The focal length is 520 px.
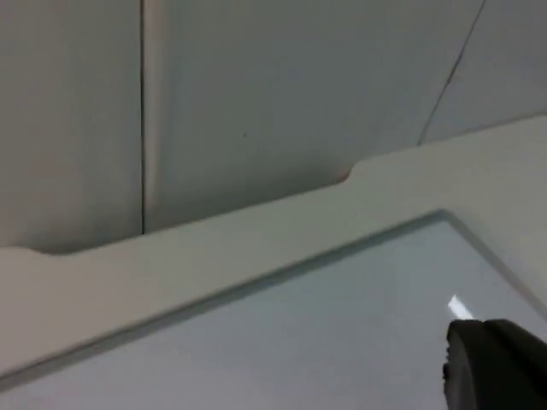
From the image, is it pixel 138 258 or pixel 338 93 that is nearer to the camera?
pixel 138 258

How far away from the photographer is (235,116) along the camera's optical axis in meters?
0.529

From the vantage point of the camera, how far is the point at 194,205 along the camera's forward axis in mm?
599

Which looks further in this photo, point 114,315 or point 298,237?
point 298,237

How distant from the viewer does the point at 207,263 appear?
1.738 ft

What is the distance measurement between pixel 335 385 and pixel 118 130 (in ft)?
0.972

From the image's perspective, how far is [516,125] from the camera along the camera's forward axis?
2.744 feet

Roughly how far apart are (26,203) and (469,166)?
1.842ft

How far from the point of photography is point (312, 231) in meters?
0.590

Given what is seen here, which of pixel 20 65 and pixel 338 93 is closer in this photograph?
pixel 20 65

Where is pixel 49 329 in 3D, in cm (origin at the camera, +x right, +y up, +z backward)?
(-19.4, -9.8, -45.1)

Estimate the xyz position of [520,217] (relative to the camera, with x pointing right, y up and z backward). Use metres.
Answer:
(0.313, -0.004, -0.678)

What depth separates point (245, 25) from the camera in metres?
0.454

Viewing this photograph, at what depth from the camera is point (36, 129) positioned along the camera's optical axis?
430 mm

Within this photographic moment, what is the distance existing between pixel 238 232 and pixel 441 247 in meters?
0.235

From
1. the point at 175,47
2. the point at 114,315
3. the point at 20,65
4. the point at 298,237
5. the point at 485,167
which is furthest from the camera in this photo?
the point at 485,167

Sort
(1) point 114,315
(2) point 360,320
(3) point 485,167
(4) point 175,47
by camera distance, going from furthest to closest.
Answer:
1. (3) point 485,167
2. (2) point 360,320
3. (1) point 114,315
4. (4) point 175,47

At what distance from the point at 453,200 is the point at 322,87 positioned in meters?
0.242

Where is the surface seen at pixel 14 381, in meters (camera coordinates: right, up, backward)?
(-0.205, -0.131, -0.413)

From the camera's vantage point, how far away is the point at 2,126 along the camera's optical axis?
41.4 centimetres

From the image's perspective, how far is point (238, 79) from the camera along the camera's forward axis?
495 millimetres

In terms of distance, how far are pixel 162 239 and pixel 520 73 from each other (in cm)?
55.9

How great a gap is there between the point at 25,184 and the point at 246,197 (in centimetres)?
25.1
